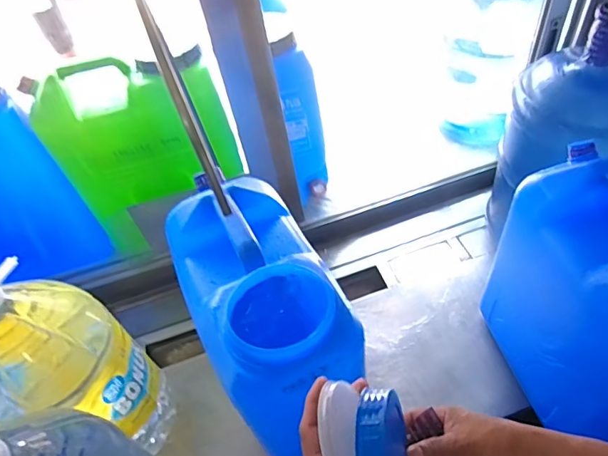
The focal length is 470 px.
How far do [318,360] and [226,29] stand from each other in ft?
1.679

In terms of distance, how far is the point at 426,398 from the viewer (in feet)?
2.845

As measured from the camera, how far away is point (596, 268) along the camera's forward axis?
57.6 cm

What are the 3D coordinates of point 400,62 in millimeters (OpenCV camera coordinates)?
(290, -487, 1414)

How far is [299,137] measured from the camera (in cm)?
105.2

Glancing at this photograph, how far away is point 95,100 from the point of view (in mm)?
925

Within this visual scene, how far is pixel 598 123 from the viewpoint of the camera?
76.8 centimetres

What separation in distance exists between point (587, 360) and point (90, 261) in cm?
105.0

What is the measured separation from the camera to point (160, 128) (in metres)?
0.978

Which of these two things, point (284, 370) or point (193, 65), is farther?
point (193, 65)

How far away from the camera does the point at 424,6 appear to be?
4.242ft

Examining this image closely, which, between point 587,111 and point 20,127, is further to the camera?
point 20,127

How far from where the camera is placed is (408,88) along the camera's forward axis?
1443 millimetres

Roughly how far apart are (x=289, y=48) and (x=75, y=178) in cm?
49.1

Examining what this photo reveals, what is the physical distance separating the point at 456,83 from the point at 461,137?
16.1 cm

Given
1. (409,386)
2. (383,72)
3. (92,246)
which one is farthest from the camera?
(383,72)

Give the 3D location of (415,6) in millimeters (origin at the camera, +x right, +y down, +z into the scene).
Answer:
(310, -600, 1308)

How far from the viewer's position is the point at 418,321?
3.177 ft

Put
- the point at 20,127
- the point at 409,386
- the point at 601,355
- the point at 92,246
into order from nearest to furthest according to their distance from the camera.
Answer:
the point at 601,355 → the point at 409,386 → the point at 20,127 → the point at 92,246

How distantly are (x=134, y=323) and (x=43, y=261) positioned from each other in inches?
9.85

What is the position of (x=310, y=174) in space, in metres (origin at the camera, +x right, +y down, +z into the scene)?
(0.020, -0.126, 1.163)

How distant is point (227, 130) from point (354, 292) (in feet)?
1.478
